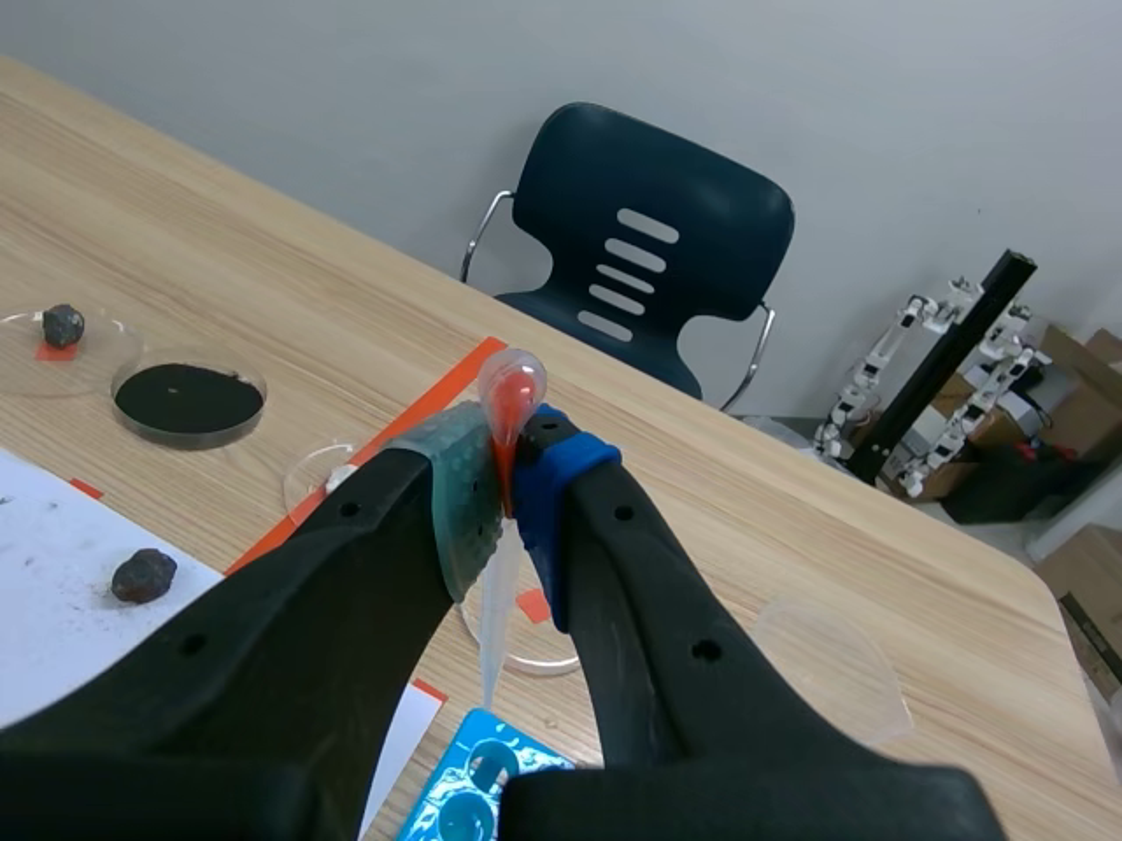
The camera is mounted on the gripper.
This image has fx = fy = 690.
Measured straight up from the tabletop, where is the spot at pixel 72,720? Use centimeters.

26.6

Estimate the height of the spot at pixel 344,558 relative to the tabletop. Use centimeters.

26.3

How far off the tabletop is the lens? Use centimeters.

32.6

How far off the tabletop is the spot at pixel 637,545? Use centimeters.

27.2

